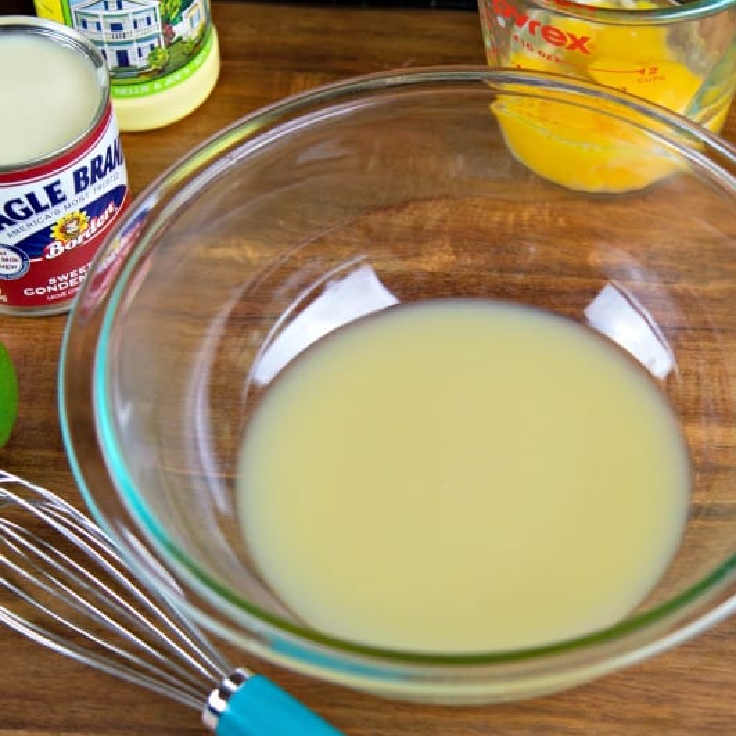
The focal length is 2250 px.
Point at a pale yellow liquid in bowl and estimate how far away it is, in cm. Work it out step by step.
Pixel: (463, 481)
Opposite edges: (239, 485), (688, 473)
Size in the image = sqrt((688 - 239)**2 + (485 - 473)**2) = 449 px
True size ~ 15.3 cm
Depth = focal length * true size / size in the image = 2250 * 15.3 / 449 = 76.7 cm
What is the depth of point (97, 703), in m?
0.740
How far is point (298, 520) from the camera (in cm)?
75.5
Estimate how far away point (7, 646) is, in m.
0.754
